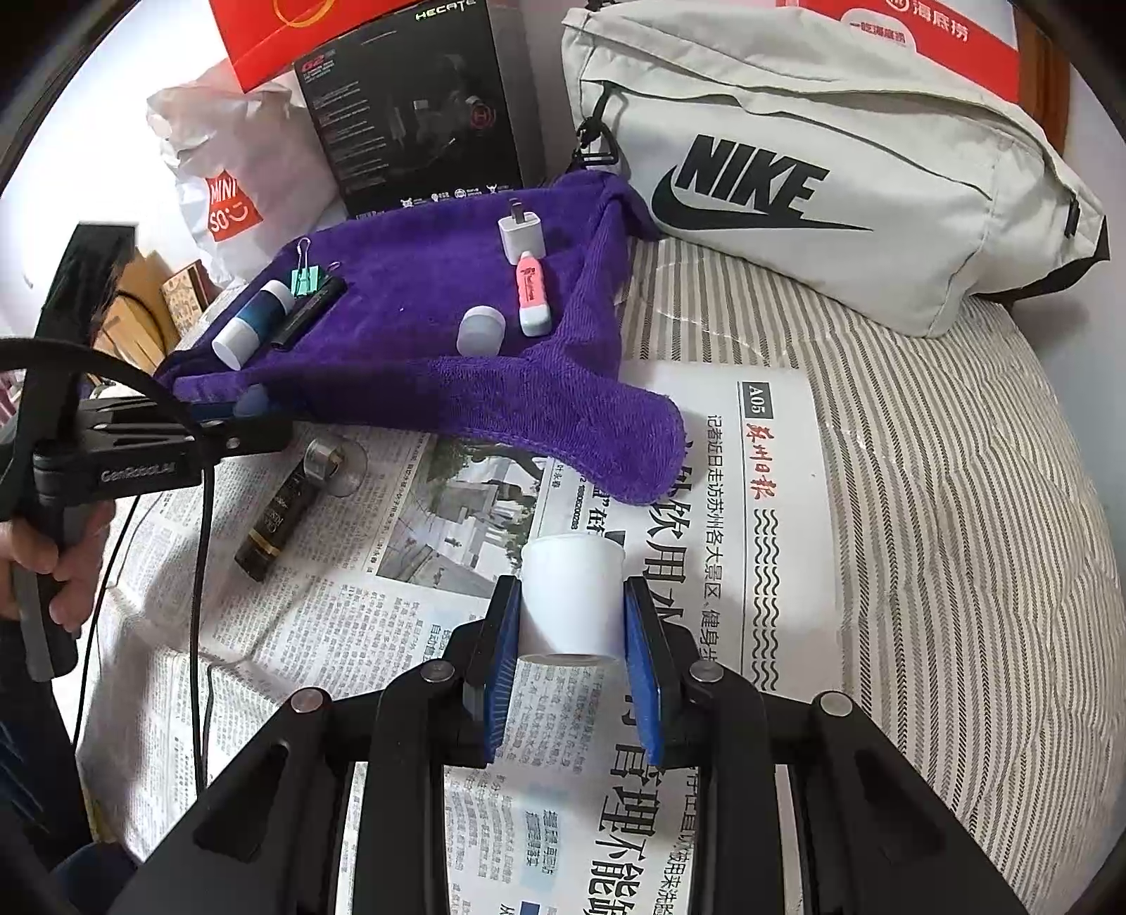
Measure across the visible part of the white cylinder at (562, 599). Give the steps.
Actual size ≈ 2.6 cm
Edge pixels: (521, 599), (623, 599)
Size in pixels = 623 − 521 = 102 px
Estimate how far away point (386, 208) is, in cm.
36.6
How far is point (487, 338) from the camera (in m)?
0.200
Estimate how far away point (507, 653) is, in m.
0.090
